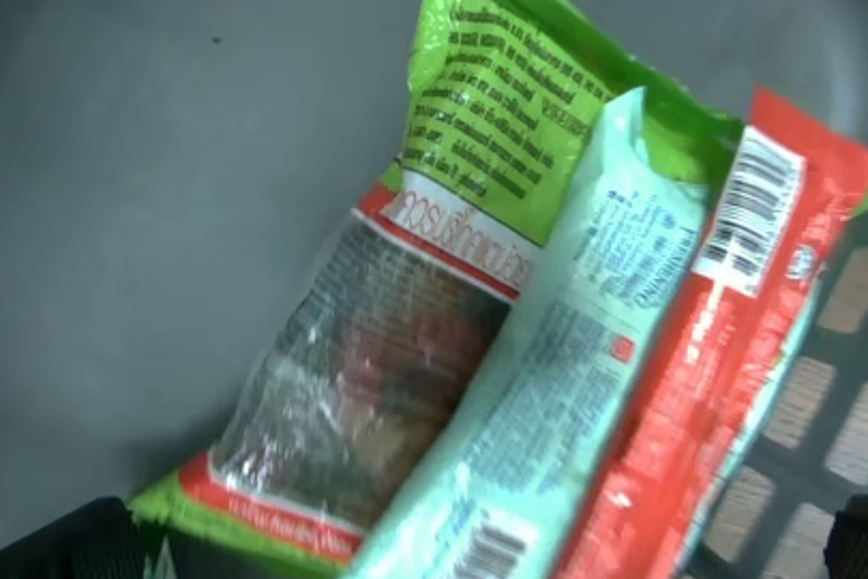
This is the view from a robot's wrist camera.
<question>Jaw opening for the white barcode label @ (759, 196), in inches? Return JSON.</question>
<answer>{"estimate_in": 0.6}</answer>
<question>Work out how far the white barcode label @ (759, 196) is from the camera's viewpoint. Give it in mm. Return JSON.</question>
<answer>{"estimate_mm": 145}</answer>
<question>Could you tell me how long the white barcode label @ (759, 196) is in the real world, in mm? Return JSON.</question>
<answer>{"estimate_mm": 32}</answer>
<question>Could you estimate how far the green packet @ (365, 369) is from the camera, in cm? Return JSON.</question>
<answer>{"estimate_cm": 15.6}</answer>
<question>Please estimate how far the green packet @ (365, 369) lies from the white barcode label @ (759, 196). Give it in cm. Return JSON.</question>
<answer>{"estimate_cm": 9.3}</answer>
